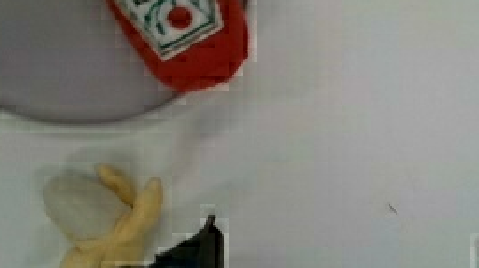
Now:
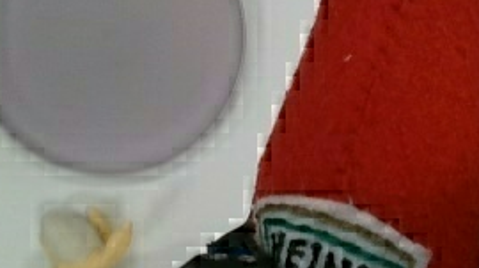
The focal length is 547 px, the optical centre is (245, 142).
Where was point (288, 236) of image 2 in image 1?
moved
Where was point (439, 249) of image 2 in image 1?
moved
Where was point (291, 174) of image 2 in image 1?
moved
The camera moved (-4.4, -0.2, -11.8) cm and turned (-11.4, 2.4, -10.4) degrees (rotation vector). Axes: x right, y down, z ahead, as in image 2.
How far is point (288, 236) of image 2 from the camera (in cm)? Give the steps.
In image 1: it moved, so can't triangulate
Depth by eye ≈ 14.1 cm
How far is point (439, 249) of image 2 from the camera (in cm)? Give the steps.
In image 1: it moved, so can't triangulate
Depth by eye ≈ 14.0 cm
